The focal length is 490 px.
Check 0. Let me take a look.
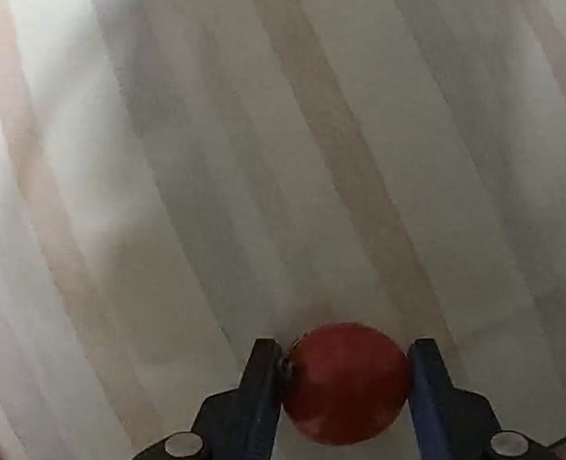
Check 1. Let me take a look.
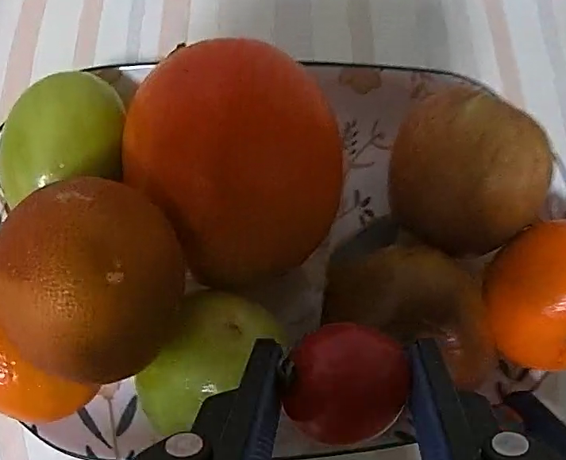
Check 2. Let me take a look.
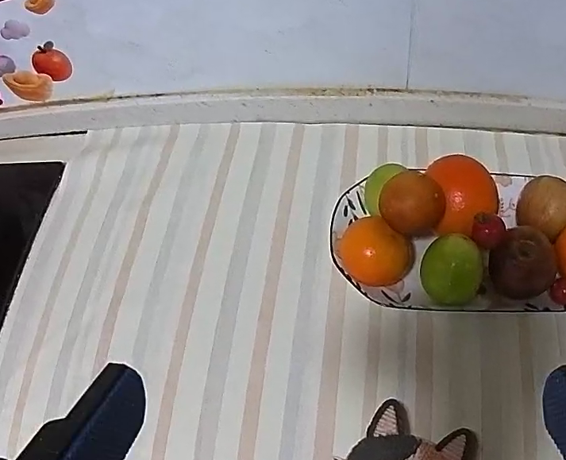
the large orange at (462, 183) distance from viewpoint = 41.5 cm
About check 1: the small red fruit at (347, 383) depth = 11.0 cm
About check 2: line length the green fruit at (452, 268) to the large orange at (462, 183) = 8.1 cm
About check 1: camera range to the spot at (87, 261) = 10.5 cm
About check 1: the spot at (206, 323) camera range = 14.1 cm
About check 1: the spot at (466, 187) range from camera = 16.1 cm
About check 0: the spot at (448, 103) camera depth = 13.2 cm
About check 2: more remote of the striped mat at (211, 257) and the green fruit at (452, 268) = the striped mat
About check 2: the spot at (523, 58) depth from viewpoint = 46.7 cm
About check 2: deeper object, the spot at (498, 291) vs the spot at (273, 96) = the spot at (273, 96)
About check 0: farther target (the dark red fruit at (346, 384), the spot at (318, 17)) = the spot at (318, 17)
